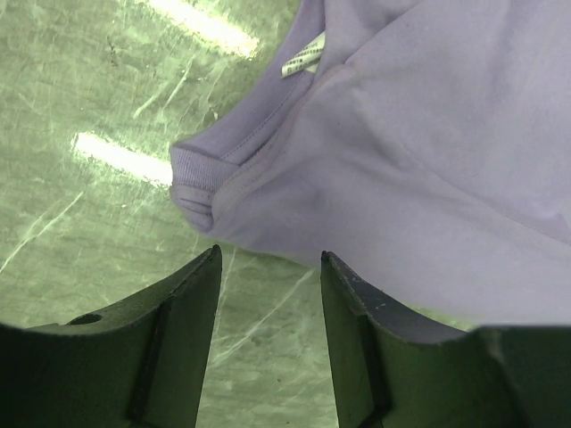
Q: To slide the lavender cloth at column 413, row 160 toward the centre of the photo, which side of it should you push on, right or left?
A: Right.
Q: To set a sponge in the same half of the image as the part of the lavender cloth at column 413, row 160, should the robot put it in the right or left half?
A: Right.
